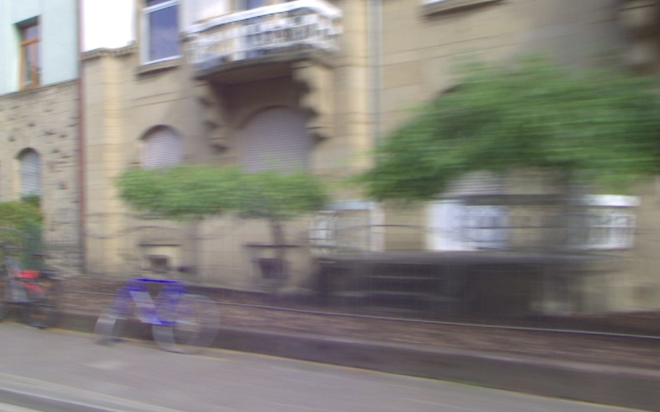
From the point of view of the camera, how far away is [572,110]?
19.6 ft

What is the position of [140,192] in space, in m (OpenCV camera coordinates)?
(-2.83, -0.20, 8.85)

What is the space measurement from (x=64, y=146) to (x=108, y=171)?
203 centimetres

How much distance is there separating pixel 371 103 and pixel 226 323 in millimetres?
6578

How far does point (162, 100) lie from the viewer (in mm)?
14934

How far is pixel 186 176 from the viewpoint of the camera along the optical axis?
9.21 m

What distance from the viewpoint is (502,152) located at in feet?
19.6

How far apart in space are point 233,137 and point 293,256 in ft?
9.69

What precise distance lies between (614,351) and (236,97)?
31.5 ft

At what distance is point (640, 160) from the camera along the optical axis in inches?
229

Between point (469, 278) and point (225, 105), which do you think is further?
point (225, 105)

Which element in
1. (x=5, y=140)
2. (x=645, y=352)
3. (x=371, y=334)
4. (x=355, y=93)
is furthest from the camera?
(x=5, y=140)

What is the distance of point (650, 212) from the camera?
398 inches

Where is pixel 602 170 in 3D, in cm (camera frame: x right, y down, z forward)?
(232, -29, 578)

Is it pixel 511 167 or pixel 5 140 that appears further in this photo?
pixel 5 140

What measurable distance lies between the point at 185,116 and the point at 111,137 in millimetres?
2370

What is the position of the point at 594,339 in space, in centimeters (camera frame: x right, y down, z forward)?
(247, 124, 628)

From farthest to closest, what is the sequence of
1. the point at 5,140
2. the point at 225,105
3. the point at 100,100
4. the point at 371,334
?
the point at 5,140, the point at 100,100, the point at 225,105, the point at 371,334

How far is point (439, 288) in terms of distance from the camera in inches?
330

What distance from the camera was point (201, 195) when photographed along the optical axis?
27.8 ft

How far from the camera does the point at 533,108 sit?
5.92m

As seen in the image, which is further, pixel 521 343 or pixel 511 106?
pixel 511 106

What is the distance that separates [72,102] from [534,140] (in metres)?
13.8
